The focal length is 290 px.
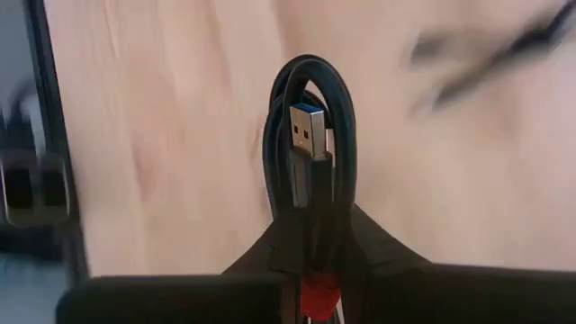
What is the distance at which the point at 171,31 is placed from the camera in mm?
226

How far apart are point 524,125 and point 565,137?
2.4 centimetres

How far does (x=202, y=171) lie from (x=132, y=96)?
3.31 inches

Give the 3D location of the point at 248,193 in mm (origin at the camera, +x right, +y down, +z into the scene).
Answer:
(-27, 21, 210)

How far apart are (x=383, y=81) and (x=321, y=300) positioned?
0.159m

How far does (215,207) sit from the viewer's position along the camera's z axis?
21.4 centimetres

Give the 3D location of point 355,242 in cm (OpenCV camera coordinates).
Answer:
(1.7, 1.9, 7.2)

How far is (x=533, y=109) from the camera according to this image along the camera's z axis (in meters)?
0.184

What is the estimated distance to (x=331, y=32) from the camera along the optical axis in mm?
206

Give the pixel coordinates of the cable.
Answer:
(308, 153)

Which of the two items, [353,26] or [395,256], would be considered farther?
[353,26]

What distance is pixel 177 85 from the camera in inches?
8.79

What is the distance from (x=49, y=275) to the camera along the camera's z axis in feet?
0.762

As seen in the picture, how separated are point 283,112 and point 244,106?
12.8cm

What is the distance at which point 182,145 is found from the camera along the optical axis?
22.0 cm

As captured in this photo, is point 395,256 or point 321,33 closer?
point 395,256

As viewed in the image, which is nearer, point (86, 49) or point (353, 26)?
point (353, 26)

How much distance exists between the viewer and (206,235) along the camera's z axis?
0.701ft
